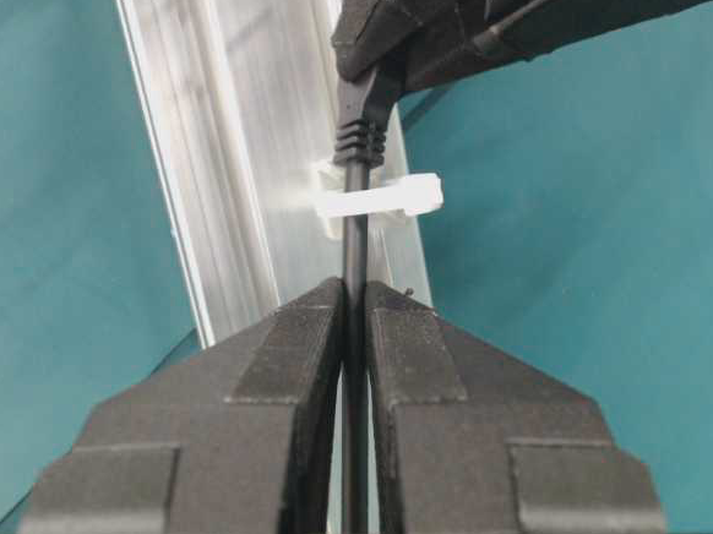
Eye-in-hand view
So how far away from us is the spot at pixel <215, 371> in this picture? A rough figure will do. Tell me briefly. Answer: Somewhere near 0.10 metres.
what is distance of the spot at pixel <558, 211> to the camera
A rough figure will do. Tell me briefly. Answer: About 0.26 metres from the camera.
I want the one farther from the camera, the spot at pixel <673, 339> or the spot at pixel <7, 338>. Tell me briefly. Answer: The spot at pixel <673, 339>.
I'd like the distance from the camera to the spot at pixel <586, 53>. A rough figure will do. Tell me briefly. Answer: Approximately 0.25 metres.
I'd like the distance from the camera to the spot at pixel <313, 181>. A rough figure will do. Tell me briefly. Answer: Roughly 0.20 metres.
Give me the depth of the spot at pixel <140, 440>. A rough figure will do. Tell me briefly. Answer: I'd estimate 0.08 metres.
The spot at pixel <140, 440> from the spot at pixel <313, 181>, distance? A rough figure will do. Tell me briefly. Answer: ~0.13 metres
